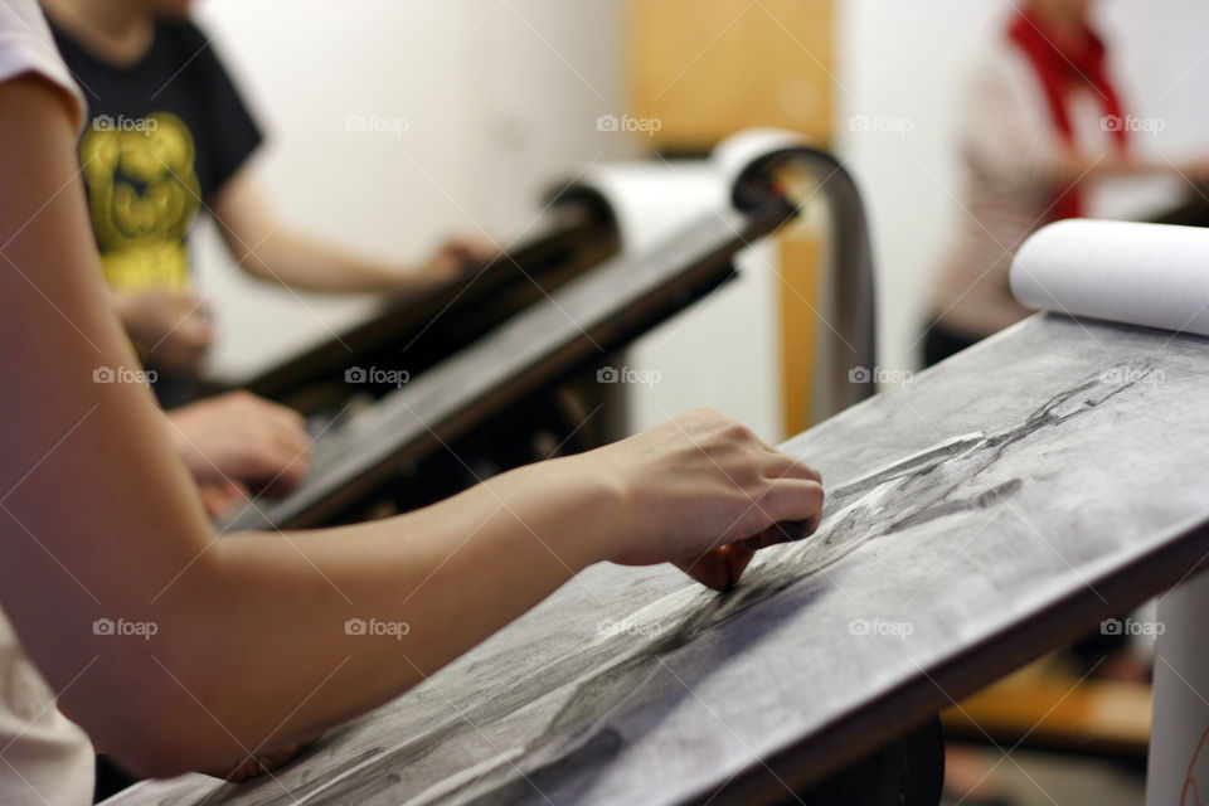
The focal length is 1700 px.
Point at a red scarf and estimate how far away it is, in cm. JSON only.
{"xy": [1063, 86], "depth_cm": 307.2}
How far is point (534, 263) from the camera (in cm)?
258.8
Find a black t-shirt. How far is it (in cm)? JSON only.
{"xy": [158, 151], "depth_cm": 270.2}
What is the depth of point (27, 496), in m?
1.473
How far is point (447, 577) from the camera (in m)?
1.546
